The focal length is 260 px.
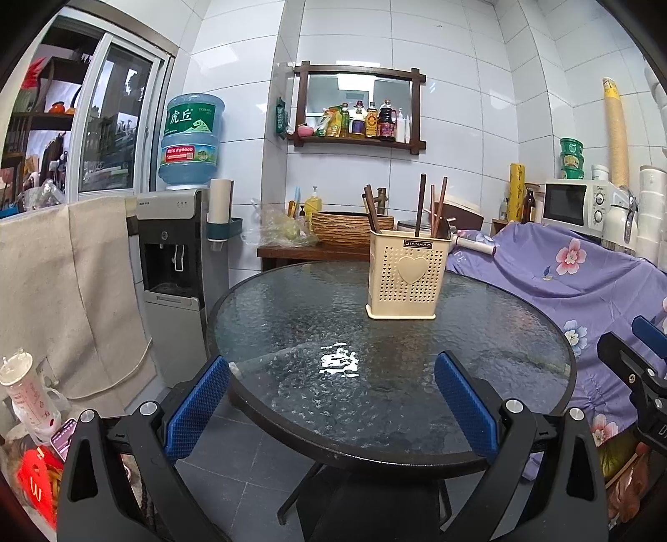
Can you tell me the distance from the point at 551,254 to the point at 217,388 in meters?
1.24

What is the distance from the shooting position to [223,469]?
699 mm

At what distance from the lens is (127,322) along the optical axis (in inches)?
31.52

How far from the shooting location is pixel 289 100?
3.924ft

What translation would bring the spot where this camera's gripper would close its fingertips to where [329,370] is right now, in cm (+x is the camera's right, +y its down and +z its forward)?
(-0.5, 8.2, 18.6)

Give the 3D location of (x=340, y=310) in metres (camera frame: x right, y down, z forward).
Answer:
(0.015, 0.059, 0.496)

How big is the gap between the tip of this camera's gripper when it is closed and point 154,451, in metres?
0.10

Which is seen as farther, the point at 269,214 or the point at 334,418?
the point at 269,214

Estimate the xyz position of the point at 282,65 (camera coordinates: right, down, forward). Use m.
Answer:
(-0.261, -1.112, 0.956)

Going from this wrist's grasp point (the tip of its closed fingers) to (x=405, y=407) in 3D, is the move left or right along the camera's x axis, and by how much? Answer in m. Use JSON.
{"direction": "right", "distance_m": 0.080}

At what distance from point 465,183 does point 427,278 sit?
1235mm

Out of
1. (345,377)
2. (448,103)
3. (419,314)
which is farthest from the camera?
(448,103)

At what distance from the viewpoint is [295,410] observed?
0.24m

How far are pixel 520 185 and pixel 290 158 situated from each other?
53.87 inches

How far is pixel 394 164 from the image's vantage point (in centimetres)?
133.3

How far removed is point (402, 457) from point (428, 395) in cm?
10.3

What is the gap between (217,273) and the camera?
1.04m

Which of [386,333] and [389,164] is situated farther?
[389,164]

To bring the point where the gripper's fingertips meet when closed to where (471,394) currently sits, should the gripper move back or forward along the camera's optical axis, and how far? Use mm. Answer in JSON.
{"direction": "back", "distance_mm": 54}

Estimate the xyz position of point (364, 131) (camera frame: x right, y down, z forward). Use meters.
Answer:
(0.172, -0.806, 1.214)

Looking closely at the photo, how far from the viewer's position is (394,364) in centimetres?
33.3

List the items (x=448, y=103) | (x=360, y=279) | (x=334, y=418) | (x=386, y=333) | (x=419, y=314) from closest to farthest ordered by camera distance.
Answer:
(x=334, y=418)
(x=386, y=333)
(x=419, y=314)
(x=360, y=279)
(x=448, y=103)

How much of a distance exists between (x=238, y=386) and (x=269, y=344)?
10.4 centimetres

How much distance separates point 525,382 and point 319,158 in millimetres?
1418

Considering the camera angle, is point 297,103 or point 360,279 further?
point 297,103

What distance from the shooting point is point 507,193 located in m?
1.31

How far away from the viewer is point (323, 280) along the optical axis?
0.67 m
